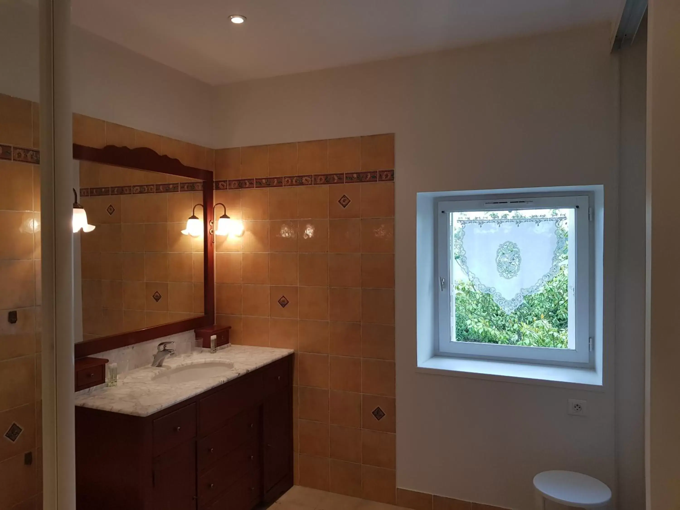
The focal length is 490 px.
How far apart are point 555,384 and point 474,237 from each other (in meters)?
0.96

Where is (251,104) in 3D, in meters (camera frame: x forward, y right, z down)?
(3.22, -0.58, -0.99)

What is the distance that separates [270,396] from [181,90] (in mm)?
1966

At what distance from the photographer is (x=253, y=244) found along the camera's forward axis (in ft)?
10.6

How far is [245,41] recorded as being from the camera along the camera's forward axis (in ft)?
8.54

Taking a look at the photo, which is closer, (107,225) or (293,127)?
(107,225)

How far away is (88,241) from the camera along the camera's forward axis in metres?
2.39

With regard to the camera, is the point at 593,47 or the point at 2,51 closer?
the point at 2,51

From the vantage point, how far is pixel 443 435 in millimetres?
2771

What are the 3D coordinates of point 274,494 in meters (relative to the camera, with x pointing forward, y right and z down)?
(2.95, -0.39, 1.44)

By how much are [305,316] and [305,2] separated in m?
1.77

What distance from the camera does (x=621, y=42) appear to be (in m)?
2.32

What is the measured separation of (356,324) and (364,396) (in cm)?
43

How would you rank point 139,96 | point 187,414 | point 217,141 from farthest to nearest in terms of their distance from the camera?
point 217,141 → point 139,96 → point 187,414

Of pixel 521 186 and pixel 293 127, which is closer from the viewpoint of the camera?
pixel 521 186

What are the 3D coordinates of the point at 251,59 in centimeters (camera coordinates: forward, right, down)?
(285, -52, -114)

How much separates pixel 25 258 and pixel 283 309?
2.07 metres

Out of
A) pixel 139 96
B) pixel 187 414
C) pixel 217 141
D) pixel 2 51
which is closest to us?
pixel 2 51

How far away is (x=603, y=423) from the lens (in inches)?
96.8

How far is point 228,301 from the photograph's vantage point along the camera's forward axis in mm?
3311

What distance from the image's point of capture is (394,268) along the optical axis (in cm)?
286

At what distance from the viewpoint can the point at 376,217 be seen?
2896 mm

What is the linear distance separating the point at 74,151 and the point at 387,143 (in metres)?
1.64
